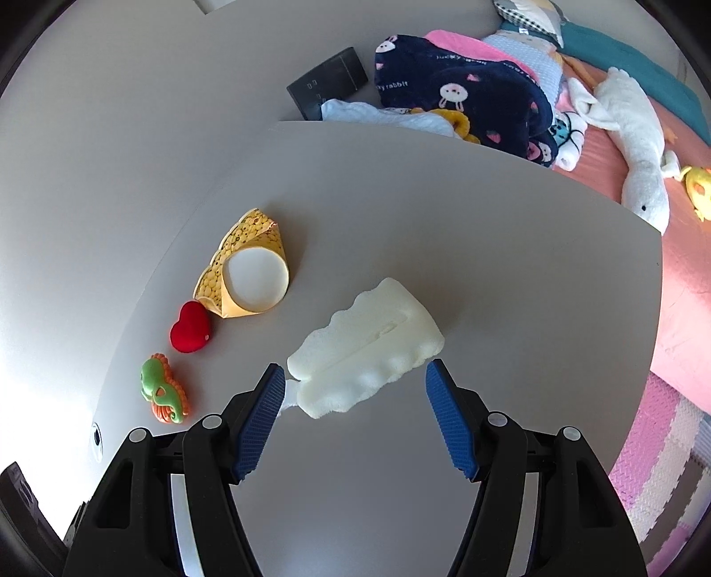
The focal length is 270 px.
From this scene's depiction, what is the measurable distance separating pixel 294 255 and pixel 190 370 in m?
0.142

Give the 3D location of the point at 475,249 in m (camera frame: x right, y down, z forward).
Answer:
(0.081, -0.033, 0.171)

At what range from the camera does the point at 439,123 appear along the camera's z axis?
268 mm

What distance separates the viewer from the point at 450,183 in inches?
7.75

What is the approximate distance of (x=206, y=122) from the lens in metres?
0.260

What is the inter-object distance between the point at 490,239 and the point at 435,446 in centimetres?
13.9

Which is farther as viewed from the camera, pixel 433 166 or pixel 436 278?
pixel 433 166

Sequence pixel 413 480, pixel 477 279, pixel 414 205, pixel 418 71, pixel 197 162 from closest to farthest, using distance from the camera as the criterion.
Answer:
pixel 413 480
pixel 477 279
pixel 414 205
pixel 197 162
pixel 418 71

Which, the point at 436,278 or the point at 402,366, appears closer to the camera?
the point at 402,366

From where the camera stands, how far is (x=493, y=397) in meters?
0.135

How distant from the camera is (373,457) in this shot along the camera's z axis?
0.468 ft

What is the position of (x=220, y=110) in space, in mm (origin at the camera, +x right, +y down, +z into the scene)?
(-177, -247, 265)

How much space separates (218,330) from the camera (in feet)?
0.705

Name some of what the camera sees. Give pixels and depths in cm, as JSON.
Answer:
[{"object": "crushed white bottle", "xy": [369, 349], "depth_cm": 13.7}, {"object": "green seahorse toy", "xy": [162, 395], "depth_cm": 18.2}, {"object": "grey counter", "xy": [489, 275], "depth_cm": 16.1}, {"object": "red heart", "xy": [190, 327], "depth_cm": 20.1}, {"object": "flattened yellow paper cup", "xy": [247, 271], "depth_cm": 18.1}]

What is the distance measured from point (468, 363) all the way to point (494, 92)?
374 millimetres

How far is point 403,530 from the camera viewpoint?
0.118 meters

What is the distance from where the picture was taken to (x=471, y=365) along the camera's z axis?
0.478ft

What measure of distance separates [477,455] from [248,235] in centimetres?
23.1
